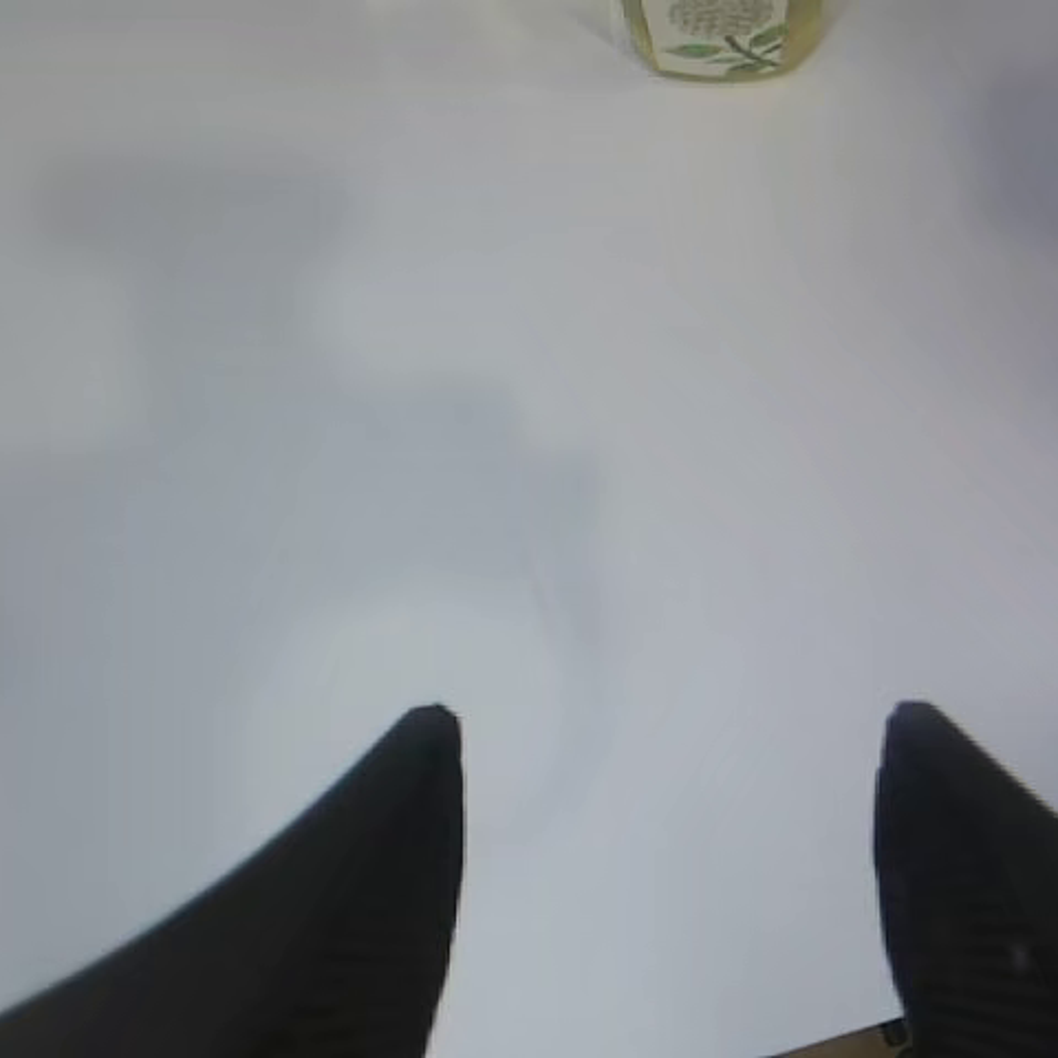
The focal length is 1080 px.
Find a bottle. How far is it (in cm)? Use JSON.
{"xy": [684, 38], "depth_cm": 31.4}
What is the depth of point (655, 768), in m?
0.344
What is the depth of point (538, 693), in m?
0.347
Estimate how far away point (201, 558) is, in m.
0.358
